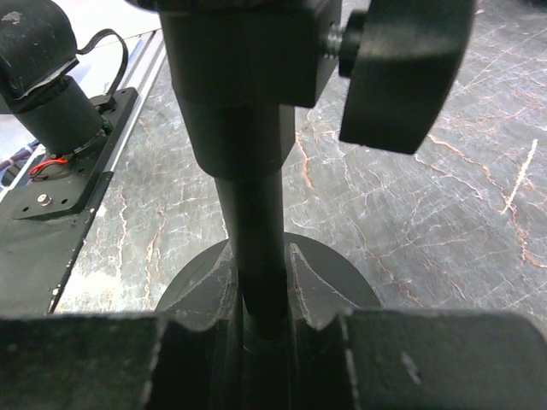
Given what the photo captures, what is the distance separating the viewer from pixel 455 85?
272mm

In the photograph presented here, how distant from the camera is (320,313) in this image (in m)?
0.076

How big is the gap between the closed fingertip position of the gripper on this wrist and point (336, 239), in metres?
0.071

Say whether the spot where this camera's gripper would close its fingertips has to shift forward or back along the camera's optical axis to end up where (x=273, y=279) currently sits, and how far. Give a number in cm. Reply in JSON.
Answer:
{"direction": "back", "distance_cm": 3.6}

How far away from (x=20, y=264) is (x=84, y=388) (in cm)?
29.4

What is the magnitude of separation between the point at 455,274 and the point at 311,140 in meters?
0.148

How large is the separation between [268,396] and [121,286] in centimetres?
13.6

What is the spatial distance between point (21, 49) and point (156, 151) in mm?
125

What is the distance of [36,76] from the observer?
26.7 cm

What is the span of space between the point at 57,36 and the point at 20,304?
21.3 cm

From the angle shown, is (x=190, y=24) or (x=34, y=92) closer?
(x=190, y=24)

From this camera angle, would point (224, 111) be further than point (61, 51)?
No

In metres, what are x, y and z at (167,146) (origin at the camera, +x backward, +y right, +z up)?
(-0.321, -0.100, 0.057)

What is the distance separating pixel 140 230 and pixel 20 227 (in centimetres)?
12.3

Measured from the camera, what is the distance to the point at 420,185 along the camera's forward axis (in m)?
0.216

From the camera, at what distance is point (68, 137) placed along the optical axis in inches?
12.34

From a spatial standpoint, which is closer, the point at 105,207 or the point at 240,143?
the point at 240,143

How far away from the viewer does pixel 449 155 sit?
0.226 metres

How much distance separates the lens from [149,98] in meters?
0.399

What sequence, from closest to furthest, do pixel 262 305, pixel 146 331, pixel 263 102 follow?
pixel 146 331 → pixel 263 102 → pixel 262 305

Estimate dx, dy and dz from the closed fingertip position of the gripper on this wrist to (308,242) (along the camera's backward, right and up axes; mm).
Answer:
(-41, 23, 0)

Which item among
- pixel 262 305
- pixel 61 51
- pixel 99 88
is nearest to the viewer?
pixel 262 305

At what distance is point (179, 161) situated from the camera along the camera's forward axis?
30.1 cm

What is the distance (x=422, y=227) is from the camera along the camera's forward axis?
19.6cm

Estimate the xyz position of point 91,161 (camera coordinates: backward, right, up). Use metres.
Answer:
(-0.319, -0.174, 0.043)

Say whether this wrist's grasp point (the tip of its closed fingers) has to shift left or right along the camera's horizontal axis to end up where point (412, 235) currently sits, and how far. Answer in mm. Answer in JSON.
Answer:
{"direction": "right", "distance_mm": 84}

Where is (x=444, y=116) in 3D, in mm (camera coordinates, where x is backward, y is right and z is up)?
(-252, 131, 68)
